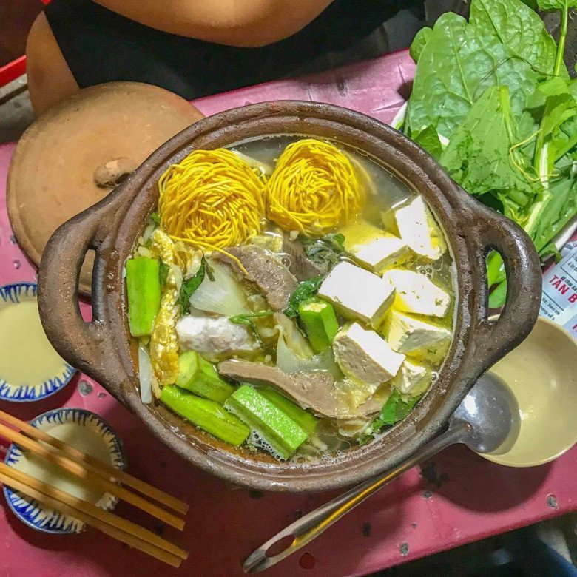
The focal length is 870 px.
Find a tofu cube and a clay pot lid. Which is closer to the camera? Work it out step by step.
Tofu cube: at (357, 293), depth ~ 54.8 cm
Clay pot lid: at (86, 156), depth ~ 69.2 cm
Depths: 54.8 < 69.2
Closer to the camera: tofu cube
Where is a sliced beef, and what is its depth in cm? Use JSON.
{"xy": [295, 387], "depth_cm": 55.4}
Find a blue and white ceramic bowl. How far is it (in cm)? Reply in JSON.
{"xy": [57, 476], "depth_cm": 66.2}
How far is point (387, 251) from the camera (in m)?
0.57
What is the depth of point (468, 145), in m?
0.65
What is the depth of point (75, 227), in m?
0.53
